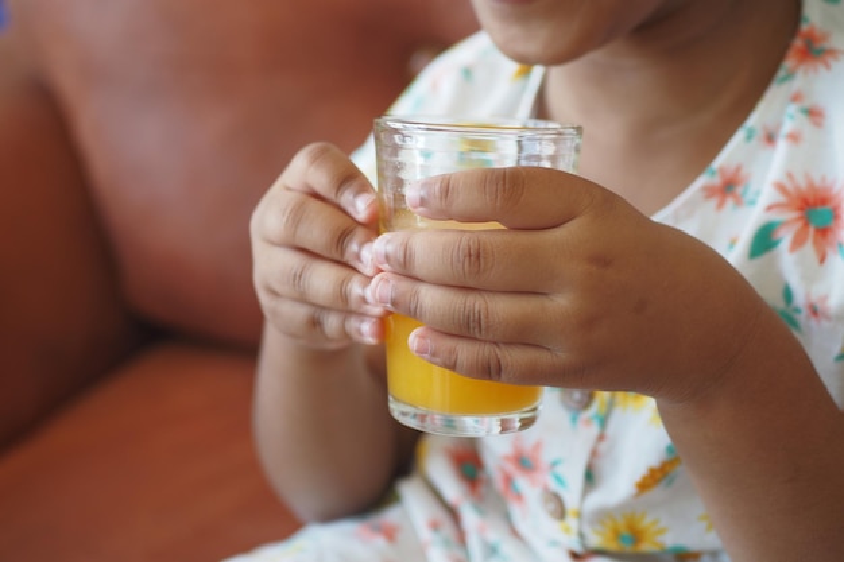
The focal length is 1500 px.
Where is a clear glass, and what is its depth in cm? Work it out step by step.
Location: (442, 157)
Endpoints: (448, 434), (464, 121)
Size in the image = sqrt((464 - 448)^2 + (434 - 121)^2) = 313 px
Actual size ≈ 9.8 cm
Depth = focal length * actual size / size in the image = 1500 * 9.8 / 313 = 47.0 cm
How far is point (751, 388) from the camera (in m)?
0.487
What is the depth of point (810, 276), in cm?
53.8
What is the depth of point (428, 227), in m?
0.457
